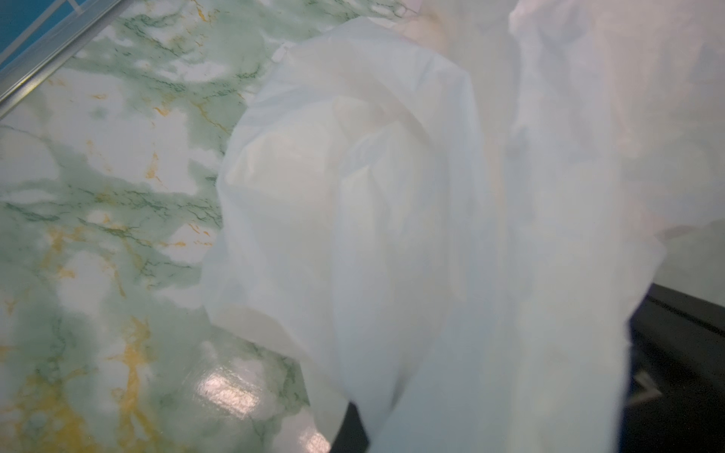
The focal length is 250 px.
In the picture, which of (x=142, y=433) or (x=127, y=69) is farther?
(x=127, y=69)

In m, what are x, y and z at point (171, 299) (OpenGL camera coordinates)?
(-0.123, -0.049, -0.153)

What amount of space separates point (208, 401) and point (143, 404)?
3.3 centimetres

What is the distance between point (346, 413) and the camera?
6.9cm

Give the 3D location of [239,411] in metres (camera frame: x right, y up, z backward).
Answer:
(-0.079, -0.109, -0.148)

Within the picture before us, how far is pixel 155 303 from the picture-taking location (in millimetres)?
151

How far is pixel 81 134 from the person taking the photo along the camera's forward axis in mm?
161

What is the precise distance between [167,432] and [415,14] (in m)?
0.337

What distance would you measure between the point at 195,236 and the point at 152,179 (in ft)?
0.149

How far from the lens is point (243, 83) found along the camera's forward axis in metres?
0.189

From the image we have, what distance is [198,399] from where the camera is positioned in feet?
0.476

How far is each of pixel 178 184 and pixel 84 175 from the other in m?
0.053

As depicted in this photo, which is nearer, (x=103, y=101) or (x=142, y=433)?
(x=142, y=433)

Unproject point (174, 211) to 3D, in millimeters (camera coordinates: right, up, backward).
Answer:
(-129, 1, -163)

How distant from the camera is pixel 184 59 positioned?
0.184 m

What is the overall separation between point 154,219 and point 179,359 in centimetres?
8.1

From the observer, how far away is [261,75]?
193mm

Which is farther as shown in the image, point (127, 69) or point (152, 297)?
point (127, 69)

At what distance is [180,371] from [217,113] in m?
0.157

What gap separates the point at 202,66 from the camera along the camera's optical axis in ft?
0.610

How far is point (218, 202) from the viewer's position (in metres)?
0.169
